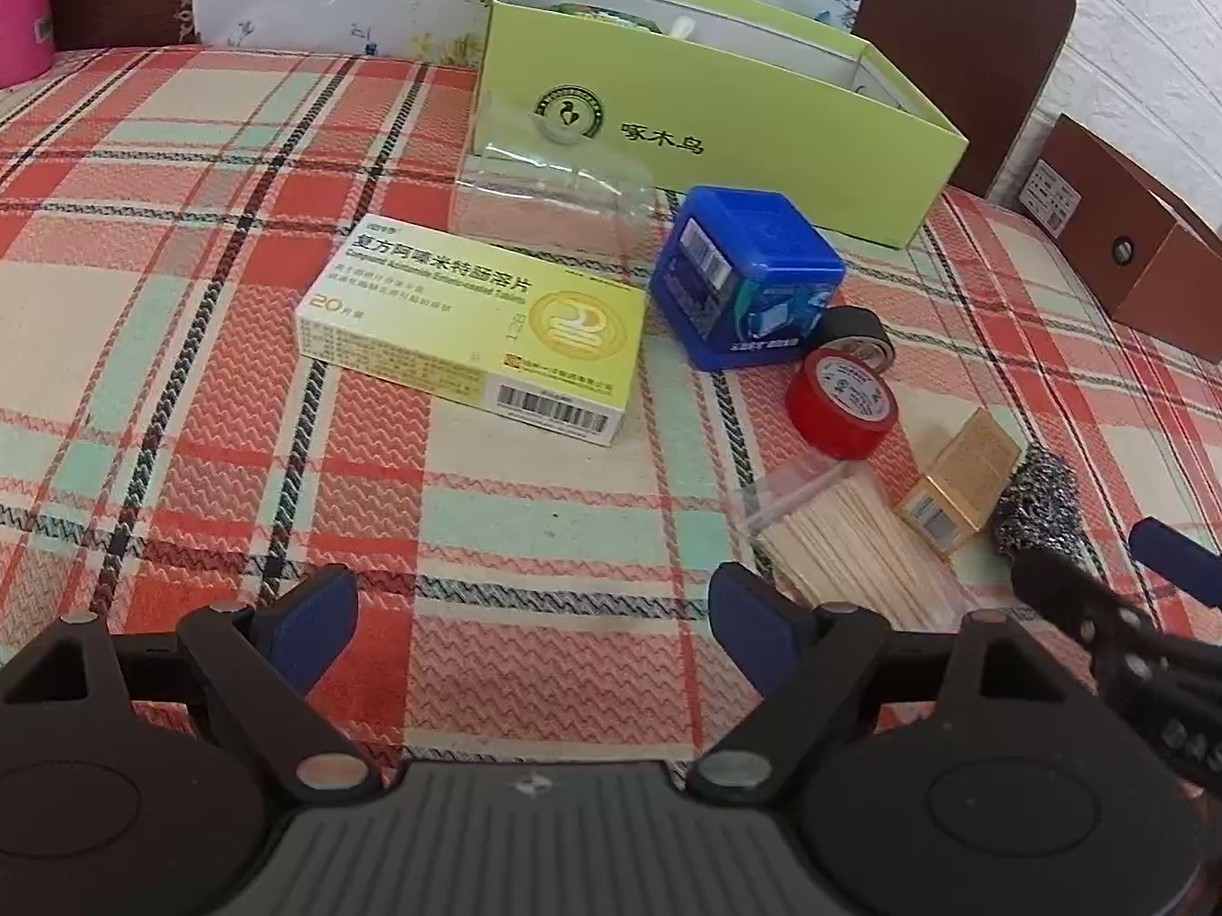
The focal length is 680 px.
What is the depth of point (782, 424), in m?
0.26
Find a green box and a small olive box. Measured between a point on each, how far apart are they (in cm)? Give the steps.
Green box: at (767, 97), depth ~ 30.7 cm
Small olive box: at (522, 338), depth ~ 23.4 cm
Difference across the image ~ 18.1 cm
Depth difference = 30.7 - 23.4 = 7.3 cm
Straight-line distance = sqrt(difference across the image**2 + depth difference**2) = sqrt(18.1**2 + 7.3**2) = 19.5 cm
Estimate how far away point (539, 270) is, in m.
0.26
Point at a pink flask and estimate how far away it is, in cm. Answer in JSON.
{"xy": [7, 31], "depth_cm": 32.0}
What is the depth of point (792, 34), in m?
0.41
